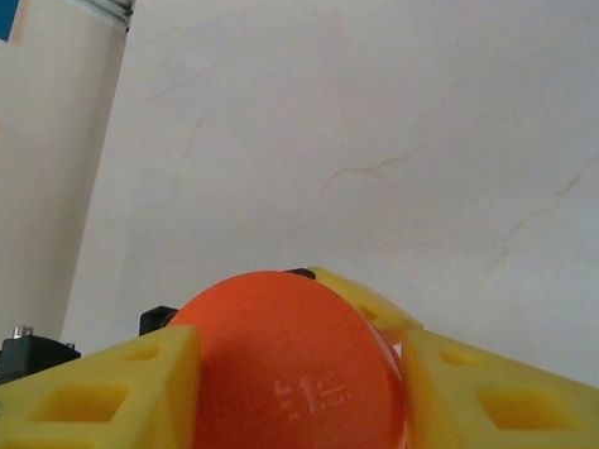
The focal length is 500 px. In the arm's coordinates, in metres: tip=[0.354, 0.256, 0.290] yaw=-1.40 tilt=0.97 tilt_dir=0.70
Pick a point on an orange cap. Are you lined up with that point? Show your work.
Orange cap: at (301, 402)
Where the gripper would land if lowered vertically: (301, 356)
Error right in the image ≈ 0.007 m
Error up in the image ≈ -0.007 m
Image right, in the arm's axes = (cos(yaw), sin(yaw)) = (cos(-1.40), sin(-1.40)) = (0.170, -0.985)
Image up, in the arm's axes = (-sin(yaw), cos(yaw)) = (0.985, 0.170)
Move = error right · image right + error up · image up = 0.007 · (0.170, -0.985) + (-0.007) · (0.985, 0.170) = (-0.006, -0.008) m
Goal = tip + move = (0.354, 0.256) + (-0.006, -0.008) = (0.348, 0.248) m
Distance to move = √((-0.006)² + (-0.008)²) = 0.010 m
Lined up (within 0.02 m)? 0.010 < 0.02, so yes
